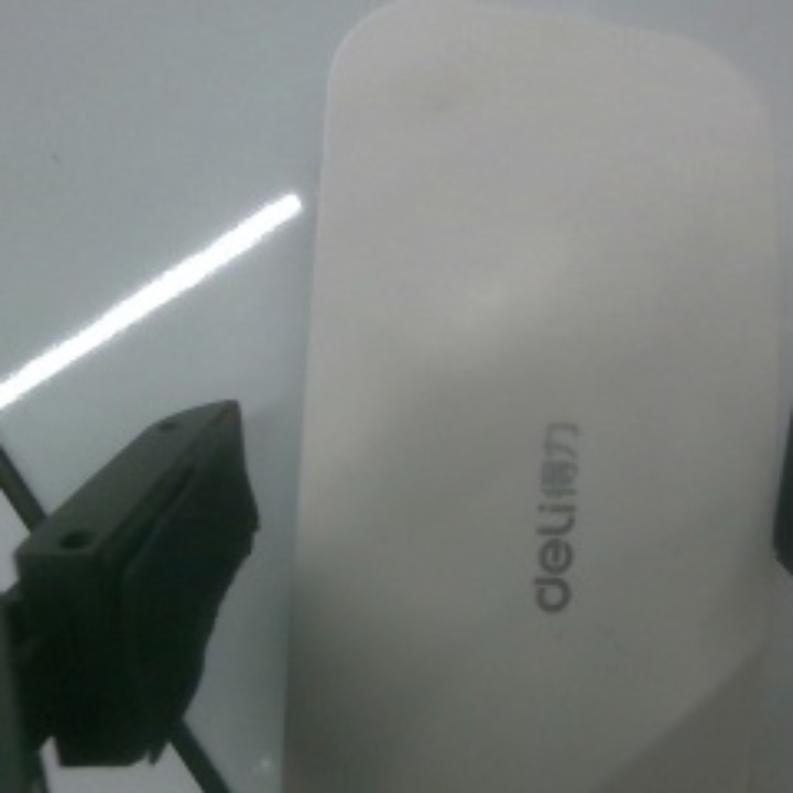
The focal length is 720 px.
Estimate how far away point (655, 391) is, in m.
0.091
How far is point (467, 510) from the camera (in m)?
0.087
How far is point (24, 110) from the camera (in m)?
0.105
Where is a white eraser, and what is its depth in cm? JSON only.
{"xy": [536, 411], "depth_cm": 8.9}
